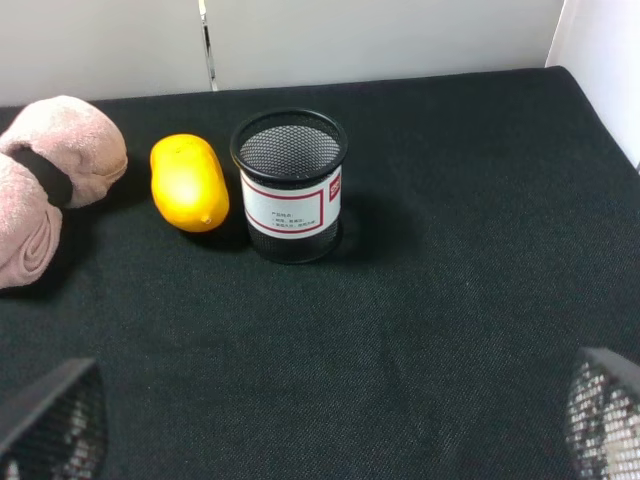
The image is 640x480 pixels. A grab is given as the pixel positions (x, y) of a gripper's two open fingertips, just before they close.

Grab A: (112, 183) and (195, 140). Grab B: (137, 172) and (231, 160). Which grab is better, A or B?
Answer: B

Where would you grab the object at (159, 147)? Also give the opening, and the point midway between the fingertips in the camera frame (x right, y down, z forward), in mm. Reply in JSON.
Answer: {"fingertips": [[142, 209], [229, 168]], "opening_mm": 86, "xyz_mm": [-117, -46, 531]}

